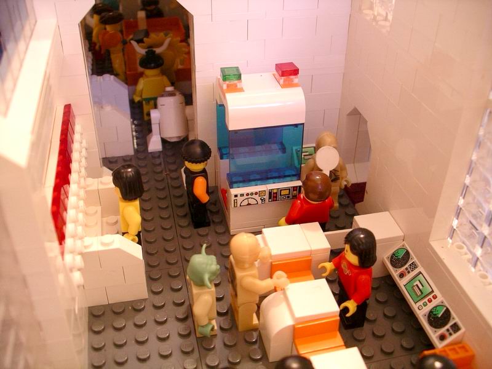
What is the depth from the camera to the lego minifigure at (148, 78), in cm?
33.0
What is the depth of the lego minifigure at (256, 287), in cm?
19.7
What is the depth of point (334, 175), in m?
0.248
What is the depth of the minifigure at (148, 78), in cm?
33.0
